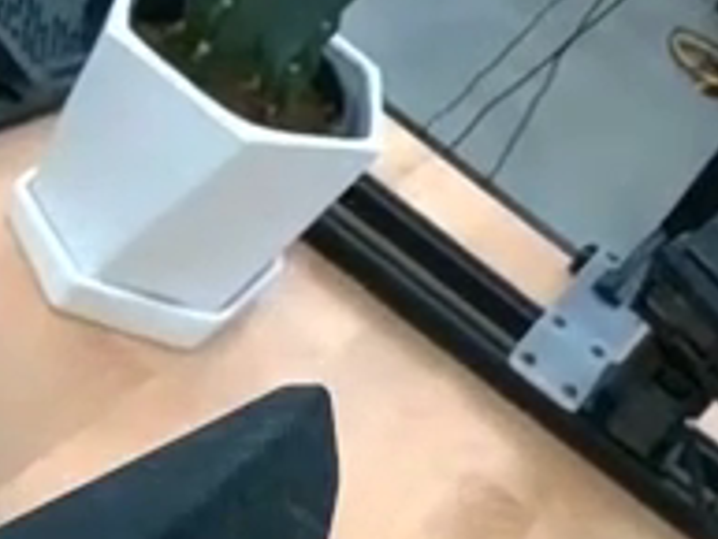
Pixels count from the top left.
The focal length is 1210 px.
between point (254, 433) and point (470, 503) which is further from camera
Point (470, 503)
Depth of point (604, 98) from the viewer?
3333 mm
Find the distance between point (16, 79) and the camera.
679 mm
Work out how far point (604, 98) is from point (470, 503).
2842 mm
